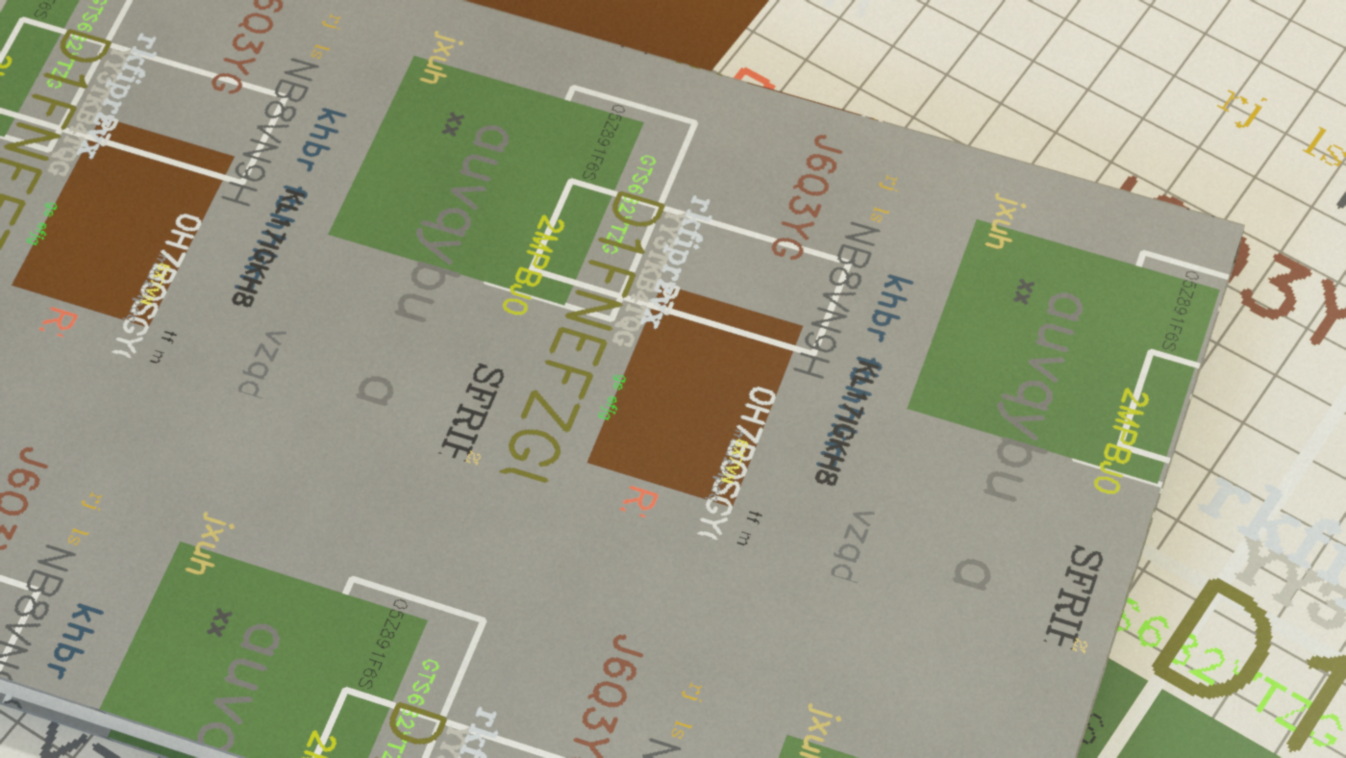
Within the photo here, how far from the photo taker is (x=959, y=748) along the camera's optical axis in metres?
0.546

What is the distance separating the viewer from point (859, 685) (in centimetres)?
55.1

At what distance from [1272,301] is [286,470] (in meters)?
0.169

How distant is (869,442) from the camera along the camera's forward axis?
0.574 m

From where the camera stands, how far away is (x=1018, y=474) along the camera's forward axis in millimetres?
571

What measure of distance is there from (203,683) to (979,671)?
120 millimetres

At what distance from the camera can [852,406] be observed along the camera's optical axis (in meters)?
0.577

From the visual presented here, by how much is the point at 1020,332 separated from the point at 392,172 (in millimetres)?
109

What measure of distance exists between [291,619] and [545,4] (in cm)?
13.5

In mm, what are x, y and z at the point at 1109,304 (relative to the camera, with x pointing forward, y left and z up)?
(588, -72, 12)

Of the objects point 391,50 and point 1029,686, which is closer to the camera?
point 1029,686

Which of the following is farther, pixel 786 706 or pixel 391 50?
pixel 391 50

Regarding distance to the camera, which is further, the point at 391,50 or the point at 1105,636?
the point at 391,50

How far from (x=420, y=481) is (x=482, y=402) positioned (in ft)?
0.058

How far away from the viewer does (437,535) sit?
56.4cm

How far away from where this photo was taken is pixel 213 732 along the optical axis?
0.546 m

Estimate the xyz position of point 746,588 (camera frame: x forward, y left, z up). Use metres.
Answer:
(0.560, -0.012, -0.033)

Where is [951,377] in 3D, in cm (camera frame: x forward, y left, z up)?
(58.0, -4.5, 0.0)

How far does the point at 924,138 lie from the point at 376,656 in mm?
133

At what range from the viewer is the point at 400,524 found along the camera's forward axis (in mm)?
565

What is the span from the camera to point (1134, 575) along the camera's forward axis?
573 mm
